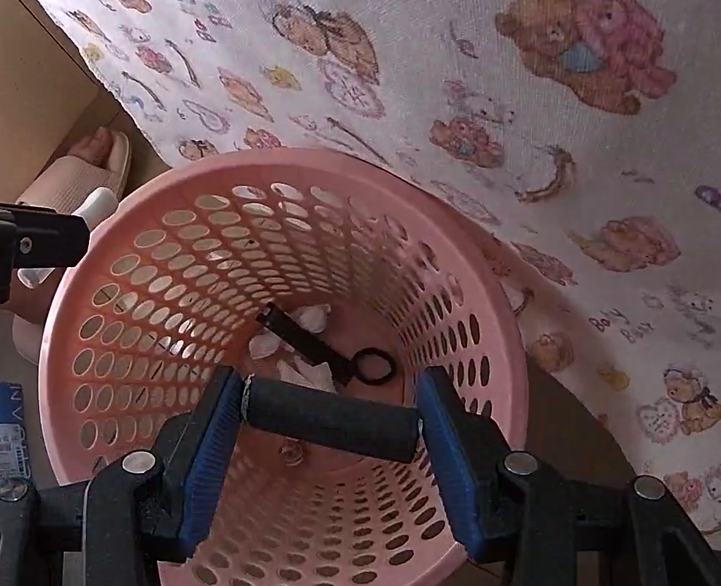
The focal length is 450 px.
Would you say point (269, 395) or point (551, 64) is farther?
point (269, 395)

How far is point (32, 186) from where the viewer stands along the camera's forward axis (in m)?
0.374

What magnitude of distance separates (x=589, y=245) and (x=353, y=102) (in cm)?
9.2

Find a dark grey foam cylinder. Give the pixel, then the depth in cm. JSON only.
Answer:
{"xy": [331, 419], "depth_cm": 11.5}

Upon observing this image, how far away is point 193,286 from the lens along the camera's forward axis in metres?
0.296

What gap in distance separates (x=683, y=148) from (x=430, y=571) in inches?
7.19

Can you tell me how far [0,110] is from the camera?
0.302 meters

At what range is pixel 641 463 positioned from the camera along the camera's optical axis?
19.1 cm

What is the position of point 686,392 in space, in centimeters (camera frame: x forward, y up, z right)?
(16.2, -4.8, 15.0)

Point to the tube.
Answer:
[98,208]

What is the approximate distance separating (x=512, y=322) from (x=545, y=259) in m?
0.032

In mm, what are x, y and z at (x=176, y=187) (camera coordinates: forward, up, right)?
(212, 54, -94)

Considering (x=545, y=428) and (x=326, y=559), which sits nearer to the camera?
(x=326, y=559)

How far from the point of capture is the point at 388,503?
273 millimetres

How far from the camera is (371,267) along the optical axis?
300 mm

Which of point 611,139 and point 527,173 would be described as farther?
point 527,173

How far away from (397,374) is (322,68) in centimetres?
30.9

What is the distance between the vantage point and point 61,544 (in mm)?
58

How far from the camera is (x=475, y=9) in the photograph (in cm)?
7.0
